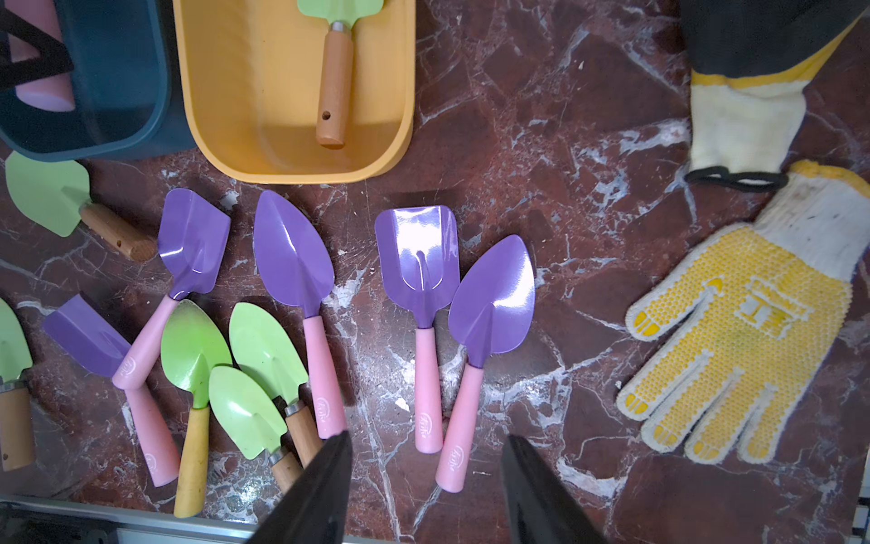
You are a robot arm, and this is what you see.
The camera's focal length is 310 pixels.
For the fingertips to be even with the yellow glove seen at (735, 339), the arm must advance 0.140 m.
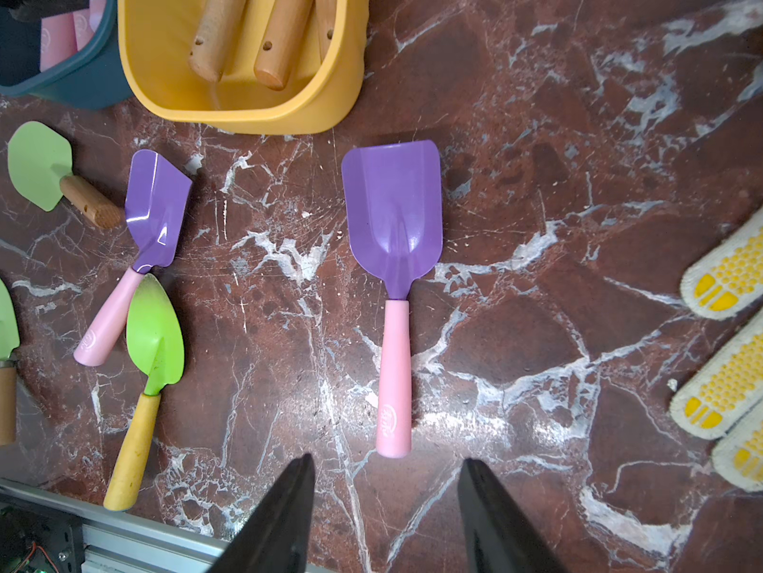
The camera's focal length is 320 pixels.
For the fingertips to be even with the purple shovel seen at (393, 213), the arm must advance 0.165 m.
